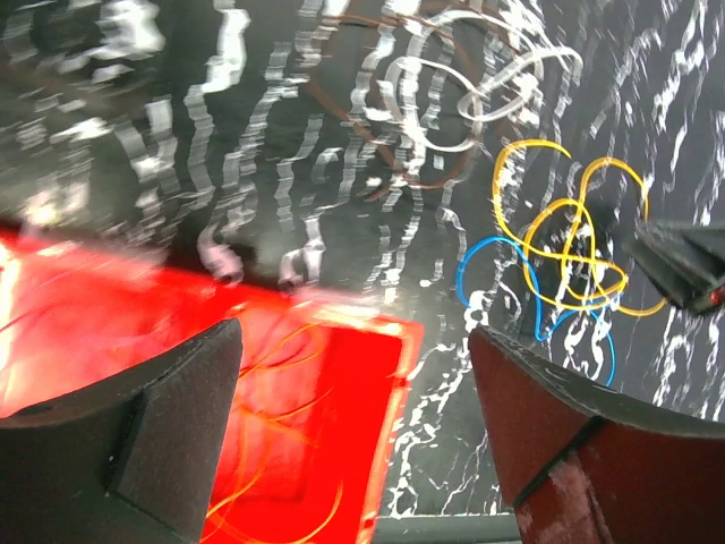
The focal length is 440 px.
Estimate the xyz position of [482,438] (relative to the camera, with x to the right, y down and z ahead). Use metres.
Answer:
(0.107, 0.147, 0.401)

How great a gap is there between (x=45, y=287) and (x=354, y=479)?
209mm

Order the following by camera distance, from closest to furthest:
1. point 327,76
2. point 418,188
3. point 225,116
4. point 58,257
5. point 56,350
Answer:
point 58,257
point 56,350
point 225,116
point 327,76
point 418,188

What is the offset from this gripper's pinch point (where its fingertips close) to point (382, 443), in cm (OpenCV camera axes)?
(1.3, 8.0, 11.2)

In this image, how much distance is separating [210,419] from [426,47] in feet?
1.02

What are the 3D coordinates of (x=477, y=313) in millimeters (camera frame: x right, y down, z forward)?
(98, 32, 380)

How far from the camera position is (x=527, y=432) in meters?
0.10

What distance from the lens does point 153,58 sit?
0.829 feet

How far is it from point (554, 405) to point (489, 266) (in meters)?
0.30

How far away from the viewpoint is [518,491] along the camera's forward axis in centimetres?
10.3

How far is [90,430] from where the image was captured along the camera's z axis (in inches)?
2.50

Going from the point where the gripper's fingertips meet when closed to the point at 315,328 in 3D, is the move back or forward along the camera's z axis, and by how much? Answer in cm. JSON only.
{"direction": "forward", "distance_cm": 16.2}

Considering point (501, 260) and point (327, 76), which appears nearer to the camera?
point (327, 76)

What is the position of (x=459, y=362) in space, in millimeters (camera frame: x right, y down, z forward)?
(81, 73, 378)

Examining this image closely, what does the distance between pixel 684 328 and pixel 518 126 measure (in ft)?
1.14

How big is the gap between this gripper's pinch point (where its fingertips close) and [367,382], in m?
0.14

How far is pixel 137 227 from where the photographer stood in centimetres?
26.0

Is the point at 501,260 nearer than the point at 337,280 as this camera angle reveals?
No

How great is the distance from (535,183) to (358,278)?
0.620ft

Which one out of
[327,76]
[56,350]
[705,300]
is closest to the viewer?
[56,350]

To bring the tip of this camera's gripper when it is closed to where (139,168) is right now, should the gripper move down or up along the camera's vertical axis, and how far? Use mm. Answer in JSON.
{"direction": "up", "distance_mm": 83}

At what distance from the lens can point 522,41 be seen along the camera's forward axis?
36.7 centimetres

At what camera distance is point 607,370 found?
0.47m

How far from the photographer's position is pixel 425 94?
0.33 meters

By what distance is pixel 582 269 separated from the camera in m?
0.43

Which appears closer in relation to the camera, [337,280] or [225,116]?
[225,116]

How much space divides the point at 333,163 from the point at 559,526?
0.867 ft
